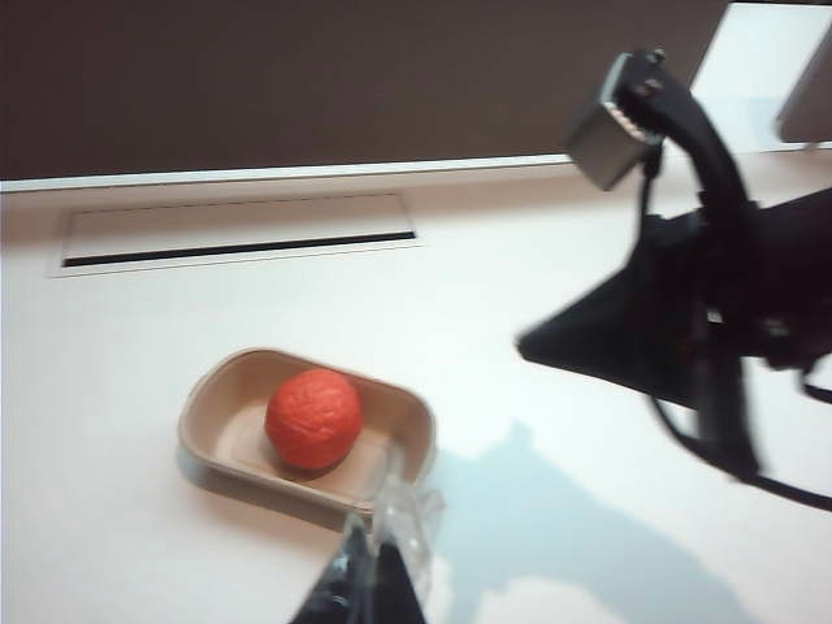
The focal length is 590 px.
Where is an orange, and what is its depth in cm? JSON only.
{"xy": [313, 412], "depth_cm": 43.2}
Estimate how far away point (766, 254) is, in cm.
20.7
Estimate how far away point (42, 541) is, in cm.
41.3
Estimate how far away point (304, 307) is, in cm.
60.6
